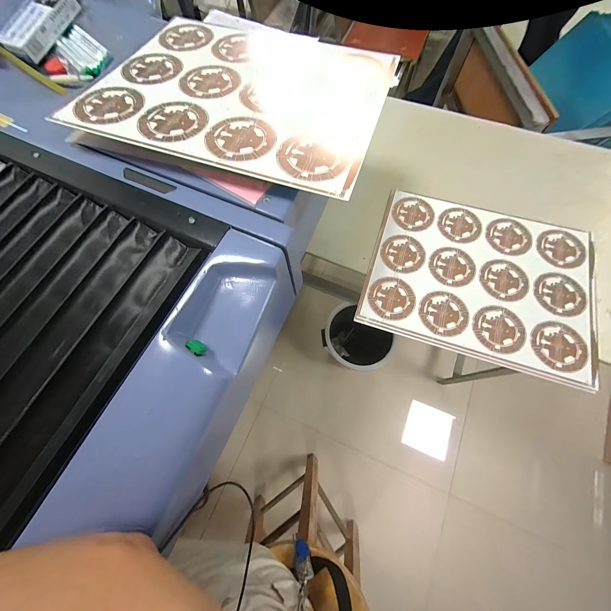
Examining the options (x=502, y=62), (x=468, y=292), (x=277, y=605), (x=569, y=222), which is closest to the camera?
(x=277, y=605)

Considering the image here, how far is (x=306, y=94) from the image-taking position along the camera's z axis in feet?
1.291

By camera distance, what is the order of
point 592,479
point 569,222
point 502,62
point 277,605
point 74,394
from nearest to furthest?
point 74,394 → point 277,605 → point 569,222 → point 502,62 → point 592,479

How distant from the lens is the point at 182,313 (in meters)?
0.294

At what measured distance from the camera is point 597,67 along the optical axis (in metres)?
0.950

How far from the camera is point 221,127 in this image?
350 millimetres

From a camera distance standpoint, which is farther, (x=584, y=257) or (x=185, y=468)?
(x=584, y=257)

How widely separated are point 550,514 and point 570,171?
1546 millimetres

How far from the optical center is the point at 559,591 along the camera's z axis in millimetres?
1150

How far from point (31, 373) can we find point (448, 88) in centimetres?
161.7

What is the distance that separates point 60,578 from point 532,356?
0.635 metres

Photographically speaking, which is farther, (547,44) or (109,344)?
(547,44)

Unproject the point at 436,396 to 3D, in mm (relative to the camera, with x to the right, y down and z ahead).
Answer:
(565, 393, 1130)

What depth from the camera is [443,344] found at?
480 mm

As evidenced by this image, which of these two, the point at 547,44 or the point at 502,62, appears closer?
the point at 502,62

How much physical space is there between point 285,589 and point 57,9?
1.078 m

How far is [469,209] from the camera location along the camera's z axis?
22.57 inches

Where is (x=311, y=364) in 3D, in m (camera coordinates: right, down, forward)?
(0.026, 0.269, 1.185)

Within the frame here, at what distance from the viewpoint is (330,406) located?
1115 millimetres

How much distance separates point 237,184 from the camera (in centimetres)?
33.1

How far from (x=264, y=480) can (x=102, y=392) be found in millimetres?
976

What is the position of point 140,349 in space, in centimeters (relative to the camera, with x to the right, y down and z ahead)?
(-17.3, 4.6, 27.4)

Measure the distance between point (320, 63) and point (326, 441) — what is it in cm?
114.5
